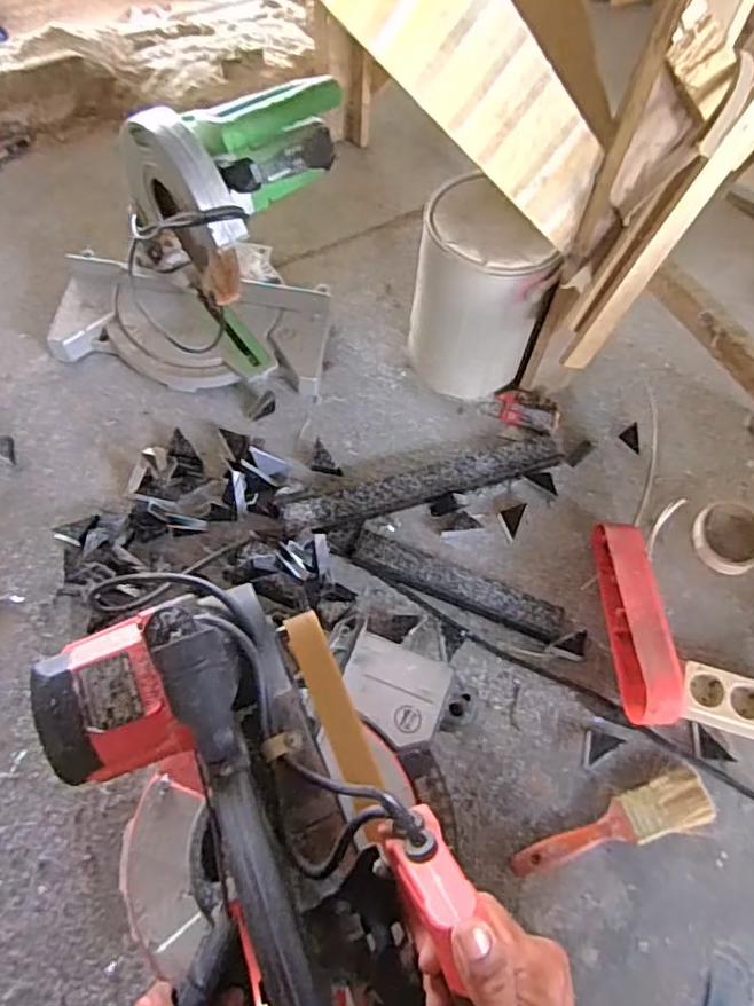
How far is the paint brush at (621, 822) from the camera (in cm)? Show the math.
Edge pixels: (511, 859), (709, 792)
Actual size across the view ≈ 21.9 cm
Size in the image = √((709 − 511)² + (859 − 792)²) = 209 px
Focal length ≈ 670 px
Distance from the camera = focal length × actual size / size in the image = 670 × 21.9 / 209 = 70.2 cm
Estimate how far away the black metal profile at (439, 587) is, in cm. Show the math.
Edge pixels: (329, 534), (571, 633)
Actual size across the view ≈ 31.5 cm
Size in the image = √((571 − 329)² + (633 − 534)²) = 261 px
Distance from the camera = focal length × actual size / size in the image = 670 × 31.5 / 261 = 80.9 cm
